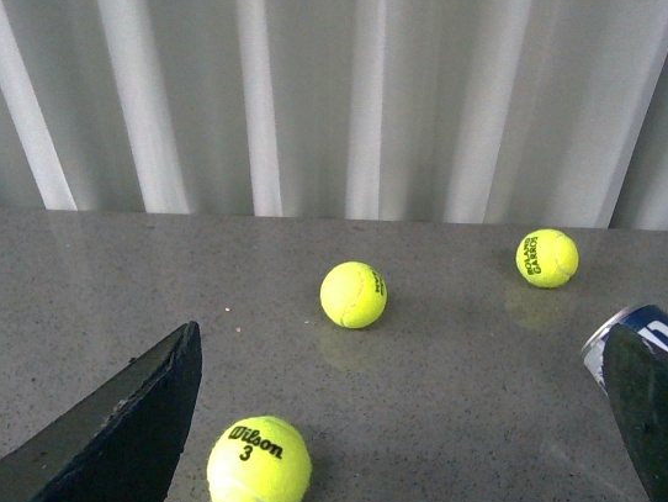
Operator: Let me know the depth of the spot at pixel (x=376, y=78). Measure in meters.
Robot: Around 0.591 meters
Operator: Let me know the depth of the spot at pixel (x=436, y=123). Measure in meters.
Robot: Around 0.654 meters
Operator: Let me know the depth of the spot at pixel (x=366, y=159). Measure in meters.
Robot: Around 0.660 meters
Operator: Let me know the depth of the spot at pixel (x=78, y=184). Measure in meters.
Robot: Around 0.701 meters
